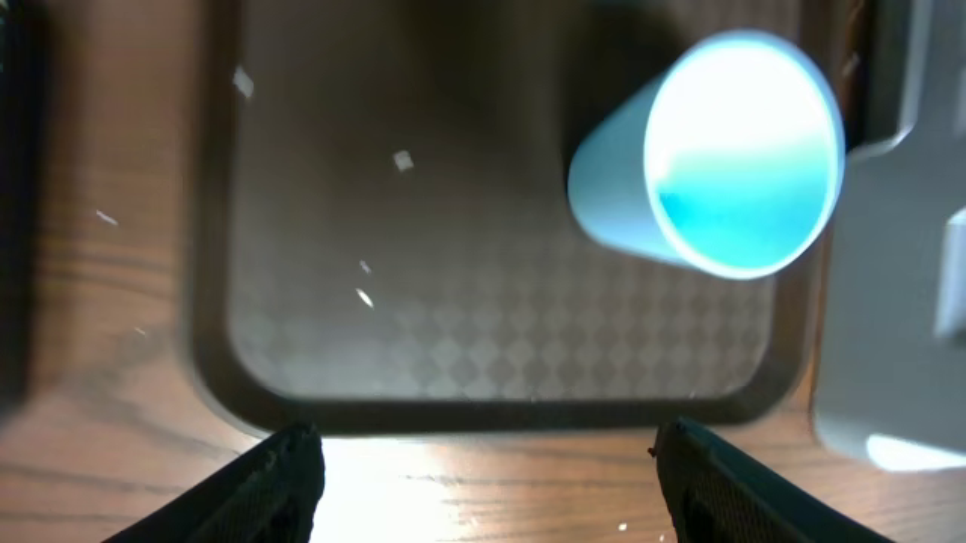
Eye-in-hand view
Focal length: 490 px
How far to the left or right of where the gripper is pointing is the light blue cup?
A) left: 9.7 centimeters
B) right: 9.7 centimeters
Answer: B
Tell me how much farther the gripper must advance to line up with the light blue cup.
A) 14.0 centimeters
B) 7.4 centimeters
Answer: A
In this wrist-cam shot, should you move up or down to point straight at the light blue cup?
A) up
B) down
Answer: A
